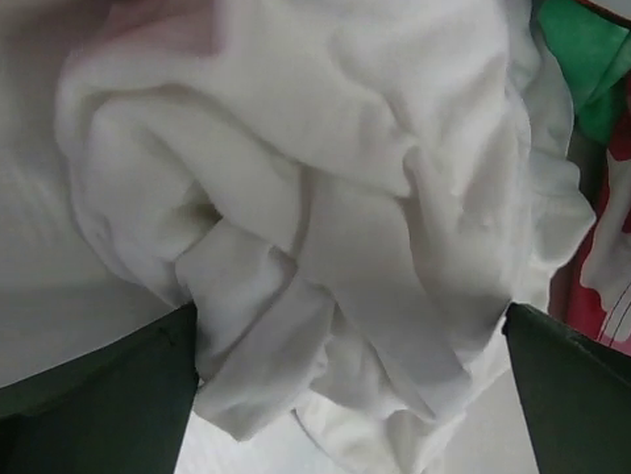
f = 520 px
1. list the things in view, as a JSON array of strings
["white cloth", "two dark gripper fingers", "green item", "red and white patterned item", "pale surface"]
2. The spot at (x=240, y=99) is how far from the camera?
4.4 in.
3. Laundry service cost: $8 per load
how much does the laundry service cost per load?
It costs $8 per load.
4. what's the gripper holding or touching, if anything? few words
a crumpled white cloth
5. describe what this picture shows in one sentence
A close wrist-camera view of a bunched-up white cloth between two dark gripper fingers, with green and red-and-white items at the right edge.
